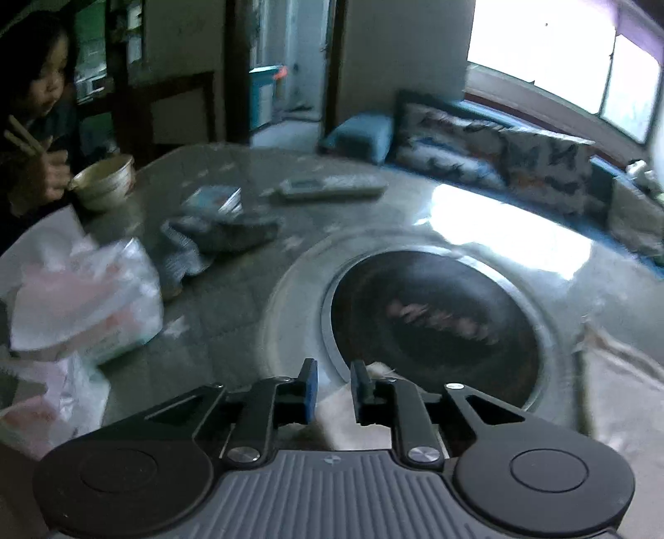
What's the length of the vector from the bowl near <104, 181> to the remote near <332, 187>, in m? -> It comes to 0.369 m.
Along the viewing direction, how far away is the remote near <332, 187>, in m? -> The camera is 0.443 m from the remote near <332, 187>.
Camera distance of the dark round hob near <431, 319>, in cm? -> About 29.4 cm from the camera.
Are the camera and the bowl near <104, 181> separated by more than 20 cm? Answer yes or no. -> Yes
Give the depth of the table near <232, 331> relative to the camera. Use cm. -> Maybe 25.7 cm.
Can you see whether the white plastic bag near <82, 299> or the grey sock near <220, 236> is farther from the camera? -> The grey sock is farther.
